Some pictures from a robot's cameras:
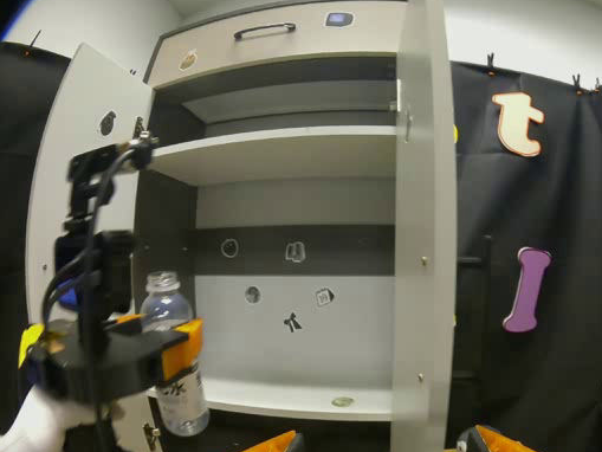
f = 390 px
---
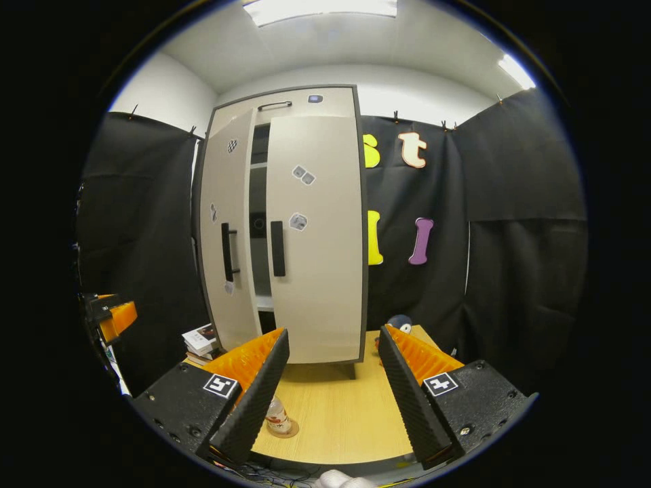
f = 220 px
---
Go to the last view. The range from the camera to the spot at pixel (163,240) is 41.6 in.
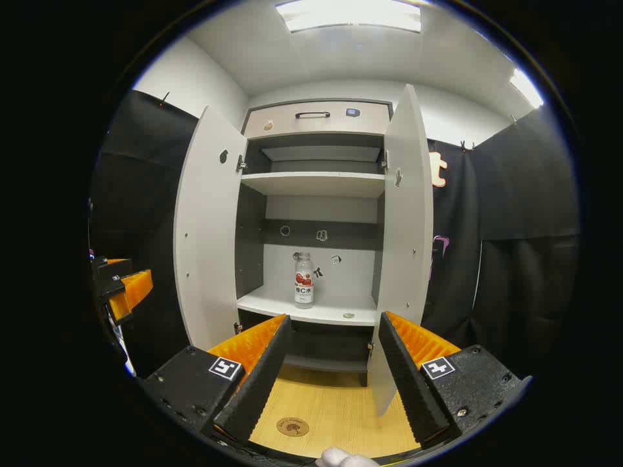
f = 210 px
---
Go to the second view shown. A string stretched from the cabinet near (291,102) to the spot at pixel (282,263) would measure 20.9 in.
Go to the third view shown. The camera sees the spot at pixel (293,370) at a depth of 25.4 in.
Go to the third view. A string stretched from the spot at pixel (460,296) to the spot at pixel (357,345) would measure 32.0 in.
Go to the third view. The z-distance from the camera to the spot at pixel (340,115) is 20.6 in.
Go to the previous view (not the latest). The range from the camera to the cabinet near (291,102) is 19.7 in.
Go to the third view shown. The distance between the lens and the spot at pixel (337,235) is 30.9 in.
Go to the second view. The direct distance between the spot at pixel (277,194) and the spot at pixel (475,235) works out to 47.6 in.
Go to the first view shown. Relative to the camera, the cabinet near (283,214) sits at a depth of 31.4 in.
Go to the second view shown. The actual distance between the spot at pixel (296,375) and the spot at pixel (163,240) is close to 45.3 in.
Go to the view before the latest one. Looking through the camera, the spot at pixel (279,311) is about 20.7 in away.
